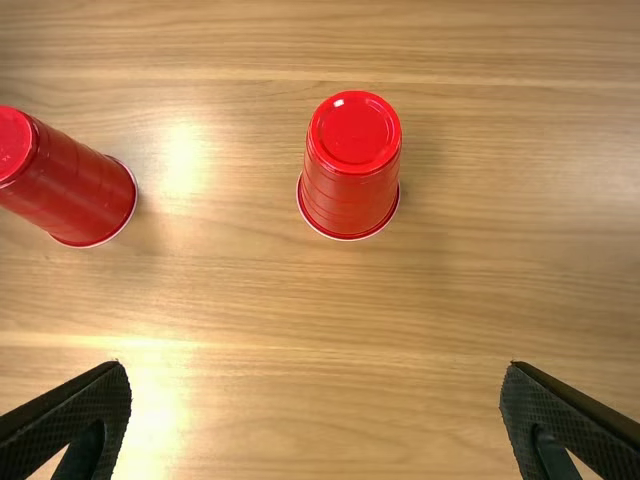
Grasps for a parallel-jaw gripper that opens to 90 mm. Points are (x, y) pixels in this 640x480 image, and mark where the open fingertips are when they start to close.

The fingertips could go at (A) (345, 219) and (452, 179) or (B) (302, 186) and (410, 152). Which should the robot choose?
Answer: B

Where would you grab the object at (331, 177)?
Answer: [[293, 158], [410, 171]]

